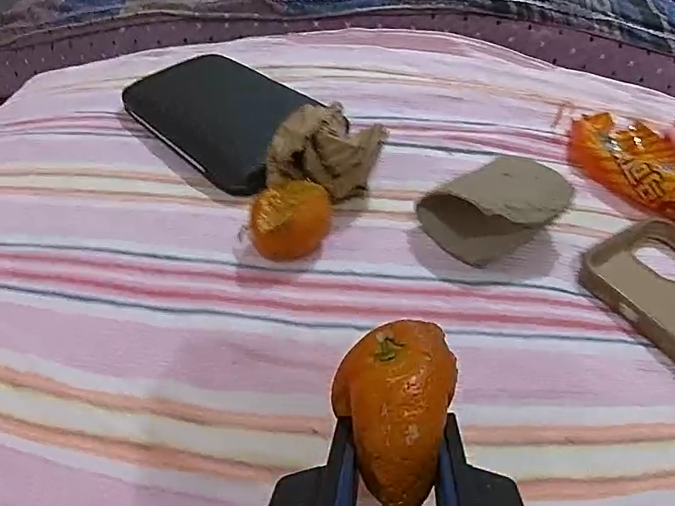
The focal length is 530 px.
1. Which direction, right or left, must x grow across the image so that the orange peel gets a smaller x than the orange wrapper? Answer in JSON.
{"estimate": "right"}
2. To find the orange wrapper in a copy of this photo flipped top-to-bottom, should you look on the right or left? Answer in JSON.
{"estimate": "right"}
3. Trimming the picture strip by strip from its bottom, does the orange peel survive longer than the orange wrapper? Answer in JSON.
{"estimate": "no"}
